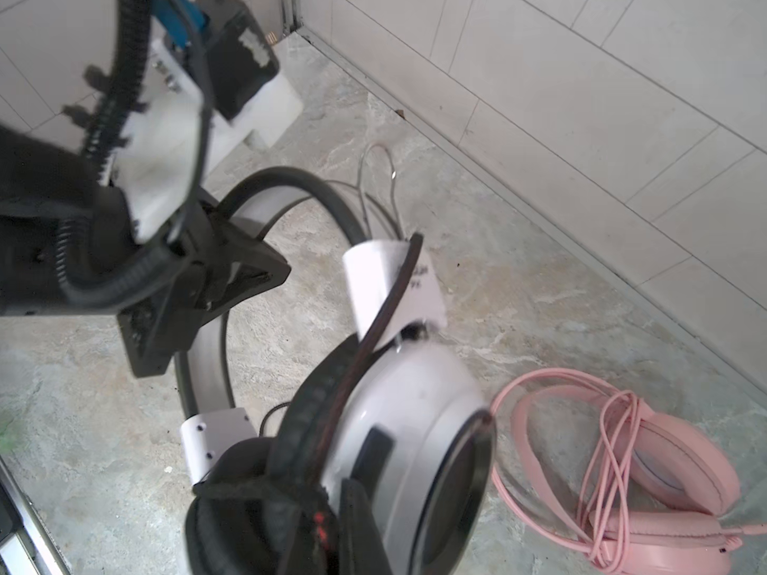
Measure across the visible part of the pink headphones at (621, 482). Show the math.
Physical span ≈ 15.8 cm
Edges: (580, 550), (664, 414)
Span in the image = √((664 - 580)² + (550 - 414)²) = 160 px
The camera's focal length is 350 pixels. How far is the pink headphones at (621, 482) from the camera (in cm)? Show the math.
Distance from the camera = focal length · physical span / span in the image = 350 · 15.8 / 160 = 34.6 cm
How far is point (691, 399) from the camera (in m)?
0.455
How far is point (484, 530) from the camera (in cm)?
40.1
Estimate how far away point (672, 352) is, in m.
0.475
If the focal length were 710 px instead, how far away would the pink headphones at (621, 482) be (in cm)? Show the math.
Distance from the camera = focal length · physical span / span in the image = 710 · 15.8 / 160 = 70.1 cm
